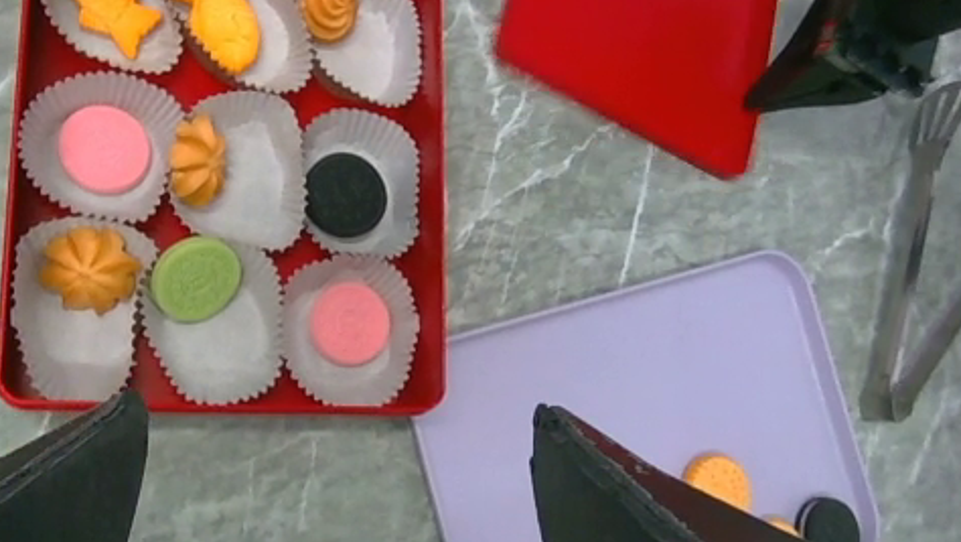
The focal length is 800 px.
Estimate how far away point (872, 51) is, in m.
0.464
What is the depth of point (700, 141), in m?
0.531
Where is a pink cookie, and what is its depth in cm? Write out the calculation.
Position in the image: (102, 145)
Edge pixels: (59, 150), (149, 150)
Size in the image = 149 - 59 = 90 px
Actual size ≈ 4.2 cm
Distance = focal length * actual size / size in the image = 800 * 4.2 / 90 = 37.3 cm
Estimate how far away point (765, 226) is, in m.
0.546
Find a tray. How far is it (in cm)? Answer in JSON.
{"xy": [702, 360], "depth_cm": 50.8}
